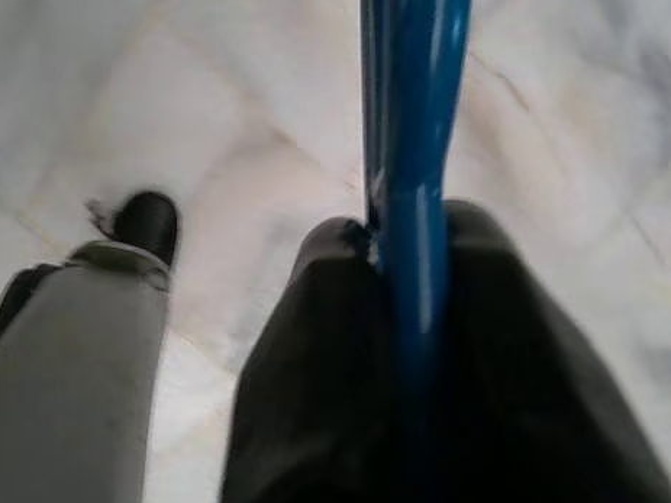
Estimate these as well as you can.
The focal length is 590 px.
**Looking at this photo, what's the depth of the spot at pixel 394,76?
A) 3 cm B) 4 cm C) 2 cm D) 6 cm**
D)

**For this image, determine the depth of the spot at pixel 505,50.
A) 65 cm B) 133 cm**
A)

**So how far away from us is the spot at pixel 174,218 in this picture?
A) 29 cm B) 62 cm C) 132 cm D) 14 cm**
B)

